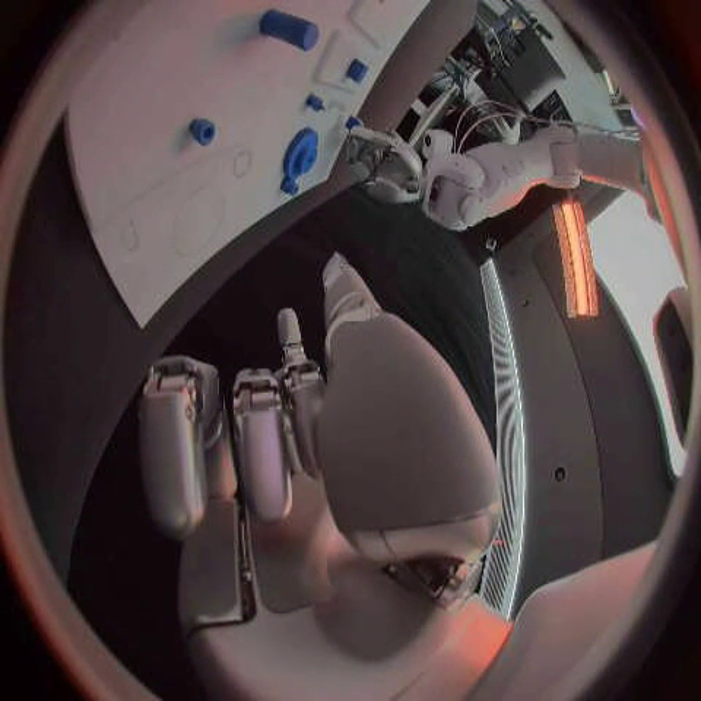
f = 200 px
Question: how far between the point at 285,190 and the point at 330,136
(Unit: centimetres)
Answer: 11.2 cm

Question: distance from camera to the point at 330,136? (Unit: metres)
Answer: 0.245 m

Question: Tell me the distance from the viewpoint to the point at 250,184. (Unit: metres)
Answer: 0.177 m

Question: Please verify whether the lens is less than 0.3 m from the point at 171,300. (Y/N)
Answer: Y

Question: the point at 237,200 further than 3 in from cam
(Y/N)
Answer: Y

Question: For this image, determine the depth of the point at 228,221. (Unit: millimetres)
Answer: 184 mm

